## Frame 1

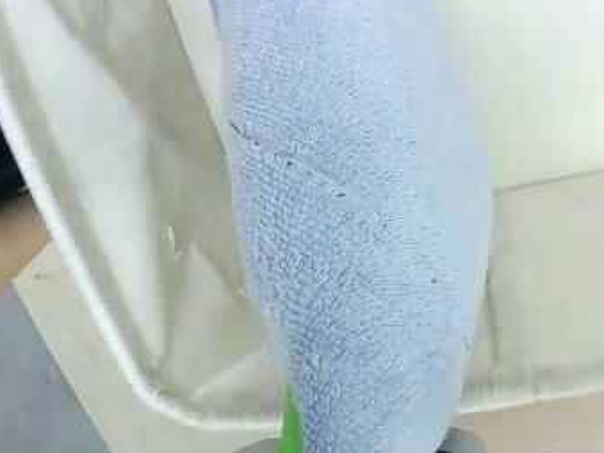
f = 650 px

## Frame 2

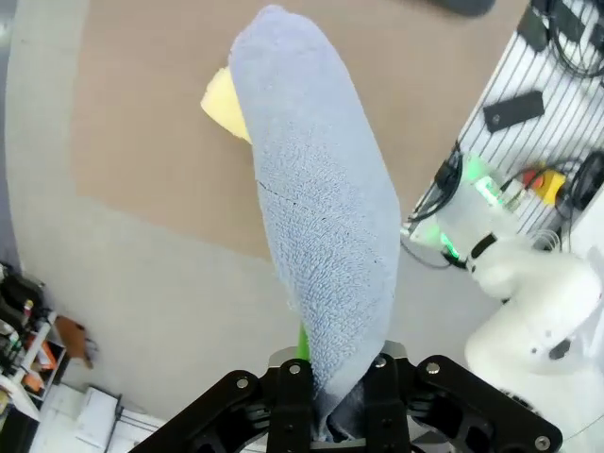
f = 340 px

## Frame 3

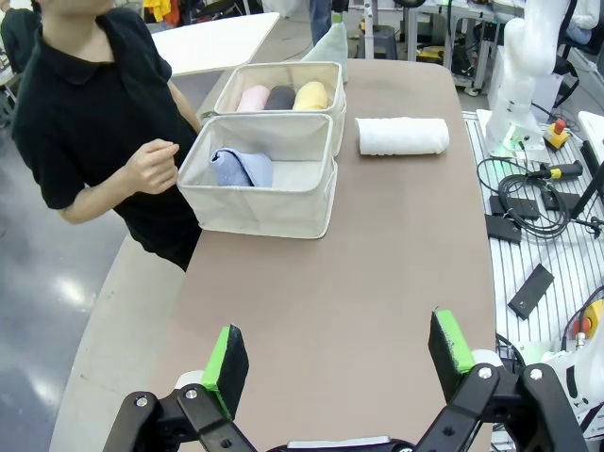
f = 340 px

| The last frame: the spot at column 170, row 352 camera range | 28.7 cm |
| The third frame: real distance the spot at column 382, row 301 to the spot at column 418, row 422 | 11.0 cm |
